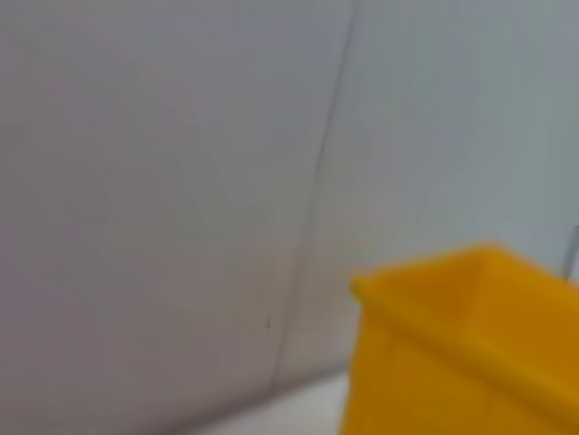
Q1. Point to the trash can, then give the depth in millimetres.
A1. (566,401), 439 millimeters

